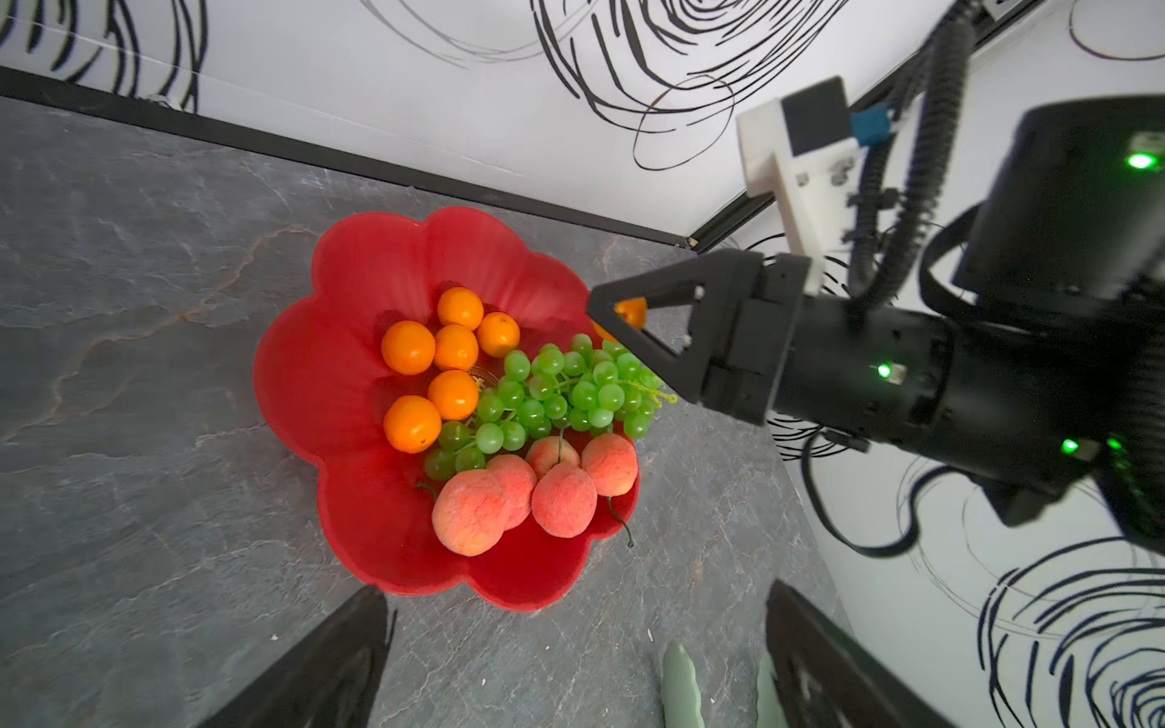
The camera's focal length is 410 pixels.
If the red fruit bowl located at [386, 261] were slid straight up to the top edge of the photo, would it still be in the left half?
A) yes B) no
A)
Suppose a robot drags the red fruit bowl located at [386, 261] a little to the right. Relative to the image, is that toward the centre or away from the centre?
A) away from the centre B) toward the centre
B)
